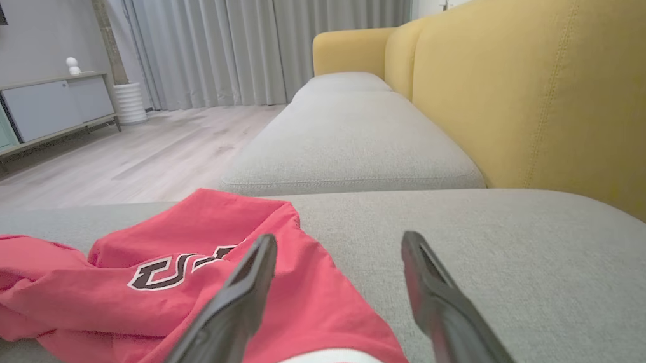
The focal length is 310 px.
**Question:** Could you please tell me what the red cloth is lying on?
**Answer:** It is lying on the grey seat of the sofa.

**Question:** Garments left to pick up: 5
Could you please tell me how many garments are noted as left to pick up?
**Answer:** 5 garments

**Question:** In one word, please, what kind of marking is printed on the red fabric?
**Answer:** Letters

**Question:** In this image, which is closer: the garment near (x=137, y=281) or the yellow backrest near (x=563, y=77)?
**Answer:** the garment

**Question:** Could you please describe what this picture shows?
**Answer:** A gripper's two dark fingers reach over a grey and yellow sofa with a red garment lying on it, in a room with a pale wooden floor, grey curtains and a low cabinet.

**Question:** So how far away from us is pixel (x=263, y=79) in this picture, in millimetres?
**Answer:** 3737 millimetres

